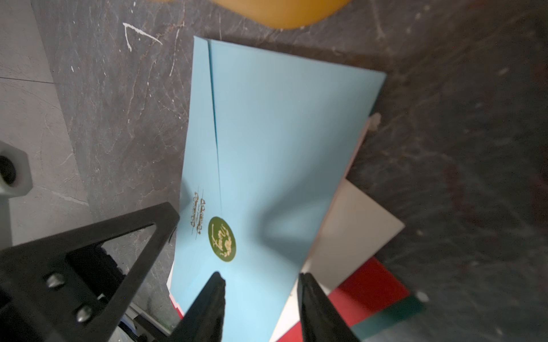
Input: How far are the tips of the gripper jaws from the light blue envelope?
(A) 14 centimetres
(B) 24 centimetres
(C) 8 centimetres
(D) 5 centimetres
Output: C
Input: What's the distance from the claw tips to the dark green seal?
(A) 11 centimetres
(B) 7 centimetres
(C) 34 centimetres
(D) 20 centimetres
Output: B
